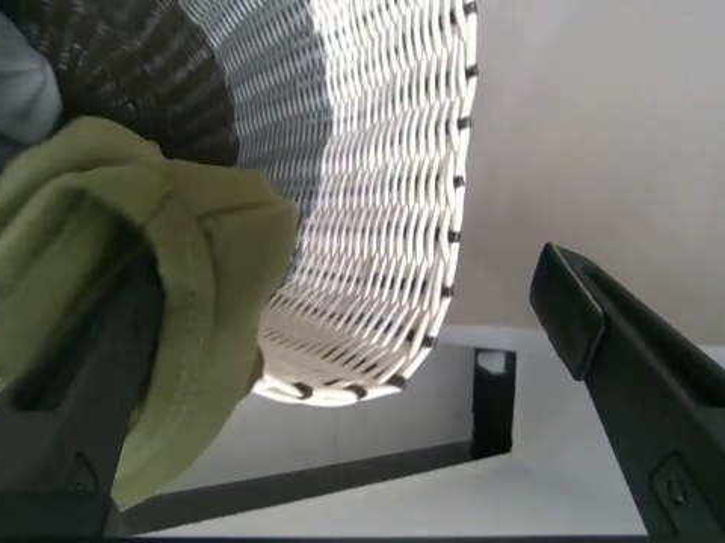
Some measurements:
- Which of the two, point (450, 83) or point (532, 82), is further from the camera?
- Point (532, 82)
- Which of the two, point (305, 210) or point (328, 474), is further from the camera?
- Point (328, 474)
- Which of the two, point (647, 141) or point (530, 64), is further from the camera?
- Point (530, 64)
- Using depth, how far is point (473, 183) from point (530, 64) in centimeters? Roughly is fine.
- 20cm
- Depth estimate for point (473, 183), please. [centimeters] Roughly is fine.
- 82cm
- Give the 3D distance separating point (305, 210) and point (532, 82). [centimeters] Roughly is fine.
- 55cm
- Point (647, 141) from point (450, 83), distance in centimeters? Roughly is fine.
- 50cm
